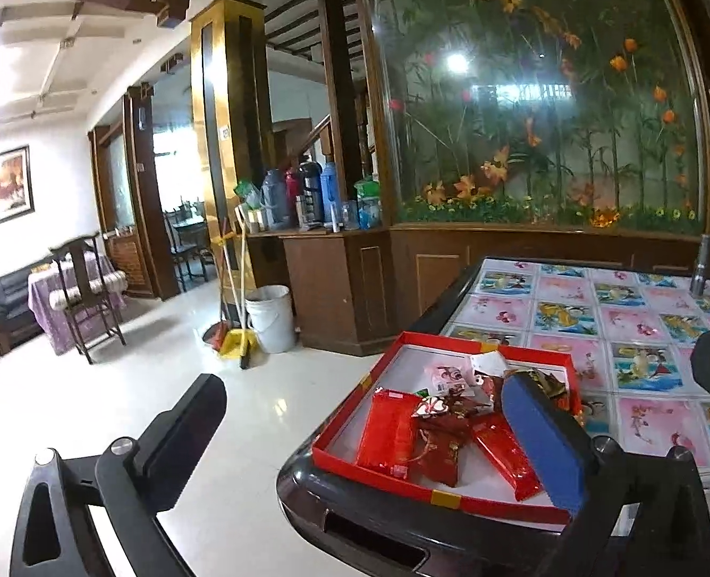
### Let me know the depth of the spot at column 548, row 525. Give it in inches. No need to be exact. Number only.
7

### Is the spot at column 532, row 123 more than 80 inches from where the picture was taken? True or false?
false

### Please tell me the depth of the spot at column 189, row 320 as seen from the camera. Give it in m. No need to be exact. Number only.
2.71

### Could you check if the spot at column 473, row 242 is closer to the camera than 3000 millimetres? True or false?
true

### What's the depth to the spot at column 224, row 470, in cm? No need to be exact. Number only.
114

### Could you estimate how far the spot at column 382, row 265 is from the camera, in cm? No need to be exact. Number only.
177

